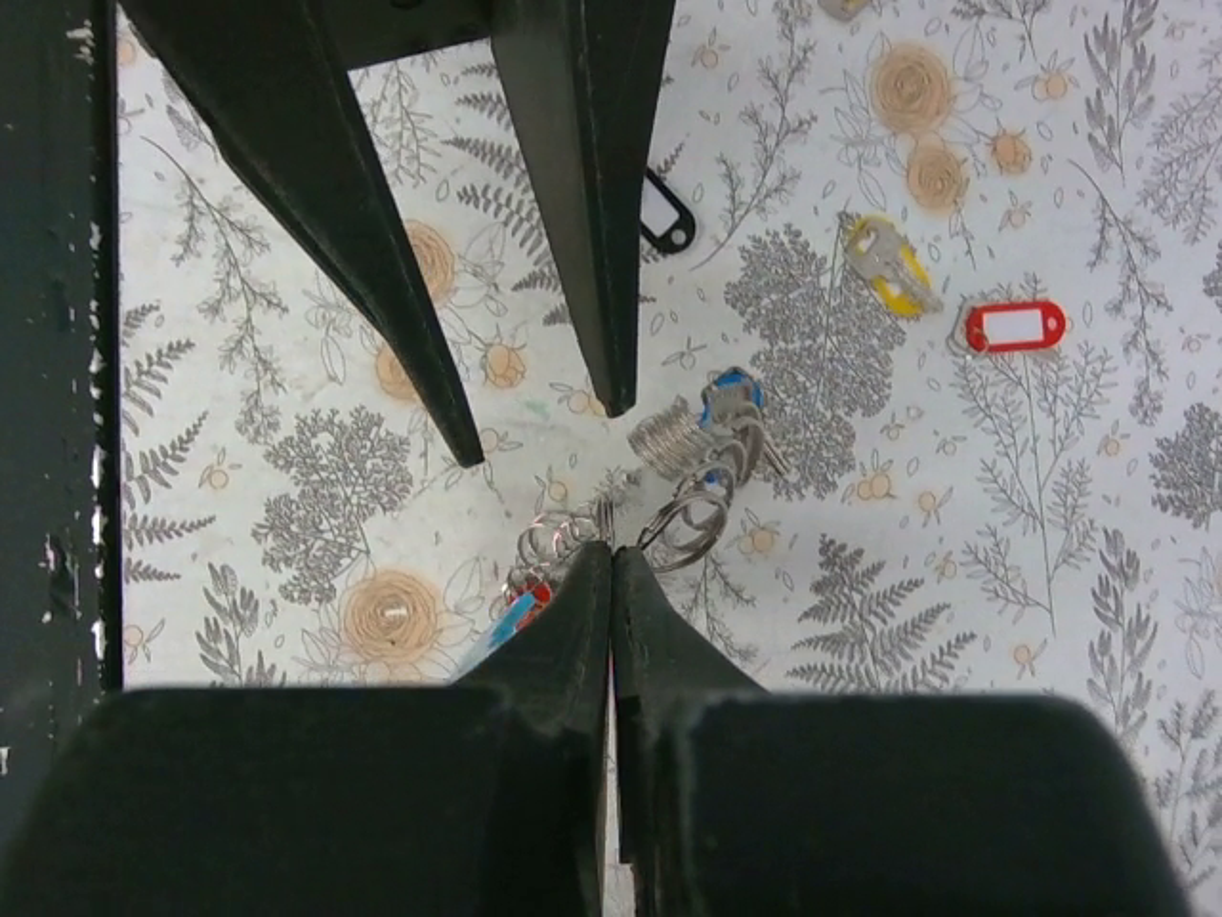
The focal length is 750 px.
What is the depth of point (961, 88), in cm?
33.6
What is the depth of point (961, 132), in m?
0.337
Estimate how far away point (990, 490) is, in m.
0.345
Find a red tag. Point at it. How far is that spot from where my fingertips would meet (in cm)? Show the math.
Where the fingertips would meet: at (614, 560), depth: about 14.9 cm
Red tag: at (999, 325), depth: about 33.8 cm
Ahead = object depth - fingertip depth = 33.8 - 14.9 = 18.9 cm
Right of the fingertips: about 17.4 cm
Down from the fingertips: about -8.3 cm
Total distance = sqrt(ahead^2 + right^2 + down^2) = sqrt(18.9^2 + 17.4^2 + (-8.3)^2) = 27.0 cm
